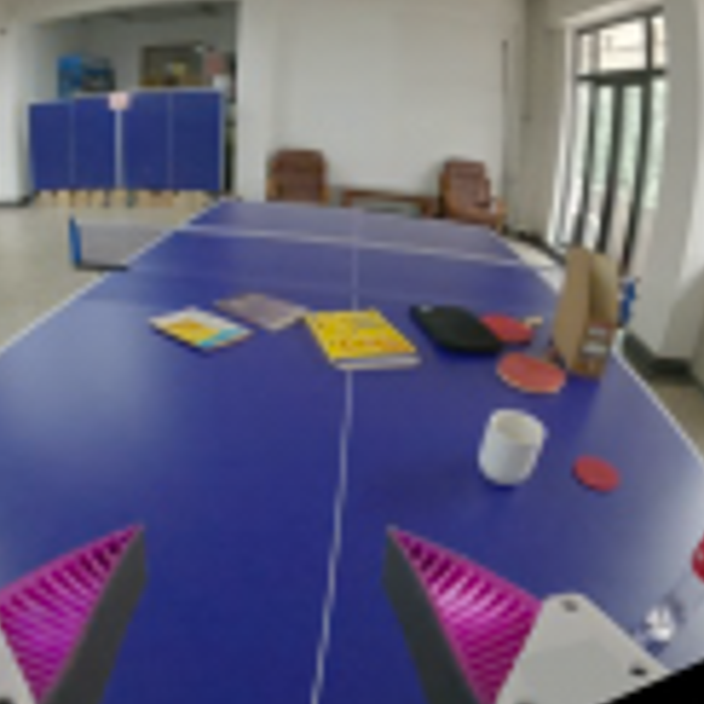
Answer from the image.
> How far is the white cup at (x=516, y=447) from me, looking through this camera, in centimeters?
Roughly 69.9 cm
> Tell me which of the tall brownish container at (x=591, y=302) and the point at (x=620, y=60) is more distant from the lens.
The point at (x=620, y=60)
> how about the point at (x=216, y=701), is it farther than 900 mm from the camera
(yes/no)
No
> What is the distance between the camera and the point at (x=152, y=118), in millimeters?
Roughly 5701 mm
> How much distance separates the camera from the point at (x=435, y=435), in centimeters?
Roughly 84.4 cm
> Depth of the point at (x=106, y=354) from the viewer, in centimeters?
Roughly 96.8 cm
